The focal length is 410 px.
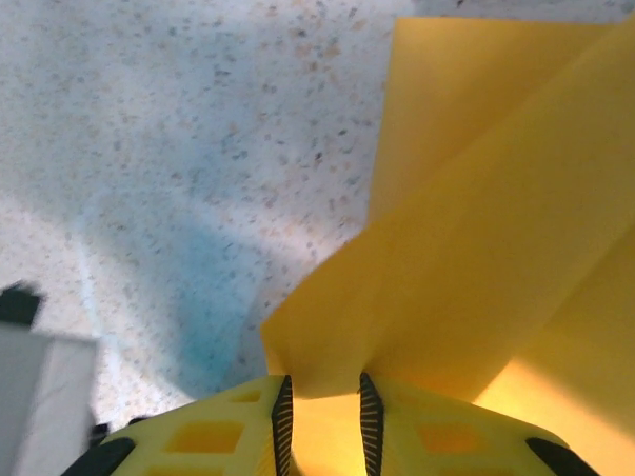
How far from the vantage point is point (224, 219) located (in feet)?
0.496

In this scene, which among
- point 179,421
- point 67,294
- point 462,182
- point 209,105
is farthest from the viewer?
point 67,294

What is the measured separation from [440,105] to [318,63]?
39 millimetres

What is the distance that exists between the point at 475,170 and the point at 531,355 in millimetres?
44

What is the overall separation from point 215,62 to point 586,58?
0.108 m

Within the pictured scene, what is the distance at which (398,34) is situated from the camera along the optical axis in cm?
9.8

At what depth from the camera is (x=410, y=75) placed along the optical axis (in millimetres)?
97

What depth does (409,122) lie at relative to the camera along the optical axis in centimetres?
9.9

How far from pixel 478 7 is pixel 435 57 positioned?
13mm

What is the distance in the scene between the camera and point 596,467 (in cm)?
8.9

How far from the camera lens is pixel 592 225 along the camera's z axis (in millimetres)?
78

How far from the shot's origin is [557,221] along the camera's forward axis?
0.265ft

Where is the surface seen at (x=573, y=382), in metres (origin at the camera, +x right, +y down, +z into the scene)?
(0.055, 0.031, 0.088)

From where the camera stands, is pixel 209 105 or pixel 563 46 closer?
pixel 563 46

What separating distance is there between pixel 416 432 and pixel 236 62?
0.385ft

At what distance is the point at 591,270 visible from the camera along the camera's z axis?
8.1 cm

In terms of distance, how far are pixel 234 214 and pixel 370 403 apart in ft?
0.289

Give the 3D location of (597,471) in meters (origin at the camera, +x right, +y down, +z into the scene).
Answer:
(0.062, 0.052, 0.089)

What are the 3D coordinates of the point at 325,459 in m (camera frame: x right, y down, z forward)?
(0.003, 0.075, 0.137)

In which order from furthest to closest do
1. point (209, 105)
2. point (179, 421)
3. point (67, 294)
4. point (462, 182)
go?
point (67, 294) → point (209, 105) → point (462, 182) → point (179, 421)

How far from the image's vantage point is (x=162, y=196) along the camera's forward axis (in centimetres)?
17.2

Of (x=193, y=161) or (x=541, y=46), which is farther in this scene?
(x=193, y=161)

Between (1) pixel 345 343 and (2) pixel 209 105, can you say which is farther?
(2) pixel 209 105
